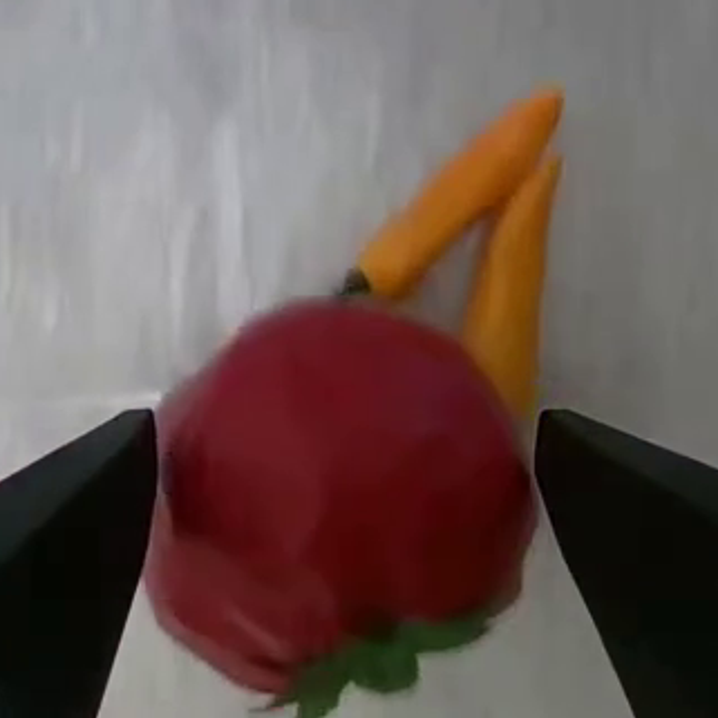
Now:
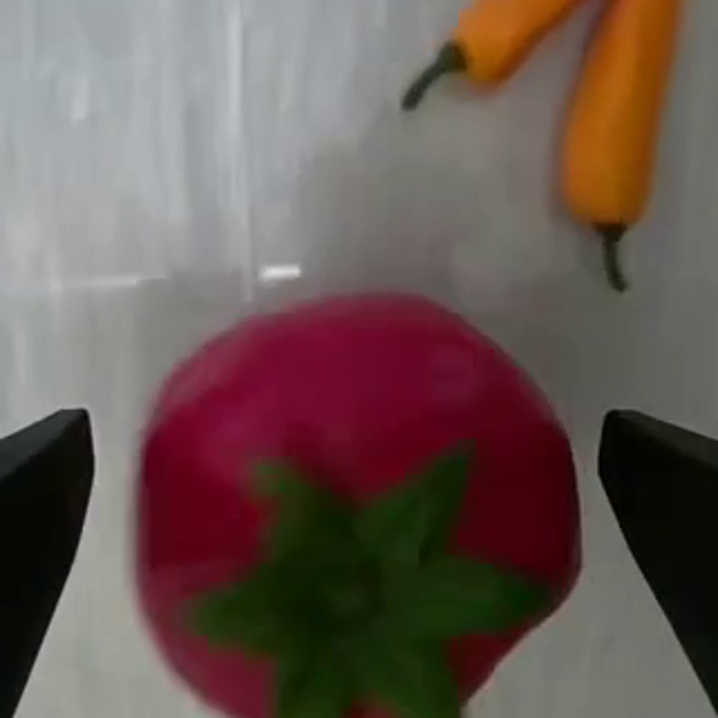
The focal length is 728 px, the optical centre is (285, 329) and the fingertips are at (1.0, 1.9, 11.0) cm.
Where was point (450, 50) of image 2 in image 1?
[355, 276]
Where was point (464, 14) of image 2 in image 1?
[361, 249]
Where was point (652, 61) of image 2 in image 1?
[525, 276]
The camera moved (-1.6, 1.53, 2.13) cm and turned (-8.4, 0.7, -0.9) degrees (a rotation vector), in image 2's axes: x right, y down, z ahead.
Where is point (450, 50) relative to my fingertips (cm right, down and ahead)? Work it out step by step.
Same point in image 1: (355, 276)
Lens distortion: small
With the camera's turn undone = (355, 276) rotated by (8.4, -0.7, 0.9) degrees = (349, 168)
Shift in y = 168 - 50 = 118 px
Pixels from centre = 168 - 329 = -161 px
Depth = (focal length * move down - pixels from centre * move ahead) / shift = (728 * 1.53 - (-161) * 2.13) / 118 = (1113.84 - (-342.93)) / 118 = 1456.77 / 118 = 12.3 cm
Right of the camera = (x - centre x) * depth / focal length = (450 - 285) * 12.3 / 728 = 2.8 cm
Down from the camera = (y - centre y) * depth / focal length = (50 - 329) * 12.3 / 728 = -4.7 cm
From the fingertips = (right, down, depth) - fingertips = (2.8, -4.7, 12.3) - (1.0, 1.9, 11.0) = (1.8, -6.6, 1.3) cm
Between the fingers? no
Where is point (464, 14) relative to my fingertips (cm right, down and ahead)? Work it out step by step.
Same point in image 1: (361, 249)
Lens distortion: small
With the camera's turn undone = (361, 249) rotated by (8.4, -0.7, 0.9) degrees = (356, 140)
Shift in y = 140 - 14 = 126 px
Pixels from centre = 140 - 329 = -189 px
Depth = (focal length * move down - pixels from centre * move ahead) / shift = (728 * 1.53 - (-189) * 2.13) / 126 = (1113.84 - (-402.57)) / 126 = 1516.41 / 126 = 12.0 cm
Right of the camera = (x - centre x) * depth / focal length = (464 - 285) * 12.0 / 728 = 3.0 cm
Down from the camera = (y - centre y) * depth / focal length = (14 - 329) * 12.0 / 728 = -5.2 cm
From the fingertips = (right, down, depth) - fingertips = (3.0, -5.2, 12.0) - (1.0, 1.9, 11.0) = (2.0, -7.1, 1.0) cm
Between the fingers? no
